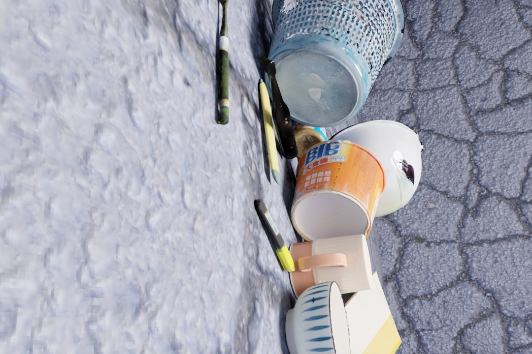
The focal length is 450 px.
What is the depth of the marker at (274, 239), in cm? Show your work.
Edges: (257, 199), (291, 271)
Physical span across the line of sight ≈ 9.9 cm
Span in pixels = √((291 - 257)² + (271 - 199)²) = 80 px
Depth = focal length · physical span / span in pixels = 450 · 9.9 / 80 = 55.7 cm
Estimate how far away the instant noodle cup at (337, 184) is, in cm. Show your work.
Edges: (331, 140), (331, 238)
Physical span across the line of sight ≈ 15.3 cm
Span in pixels = 238 - 140 = 98 px
Depth = focal length · physical span / span in pixels = 450 · 15.3 / 98 = 70.3 cm
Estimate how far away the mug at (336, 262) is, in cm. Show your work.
Edges: (289, 273), (372, 273)
Physical span across the line of sight ≈ 11.6 cm
Span in pixels = 372 - 289 = 83 px
Depth = focal length · physical span / span in pixels = 450 · 11.6 / 83 = 62.9 cm
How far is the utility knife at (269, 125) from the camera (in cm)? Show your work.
Edges: (261, 79), (276, 182)
Physical span across the line of sight ≈ 14.3 cm
Span in pixels = √((276 - 261)² + (182 - 79)²) = 104 px
Depth = focal length · physical span / span in pixels = 450 · 14.3 / 104 = 61.9 cm
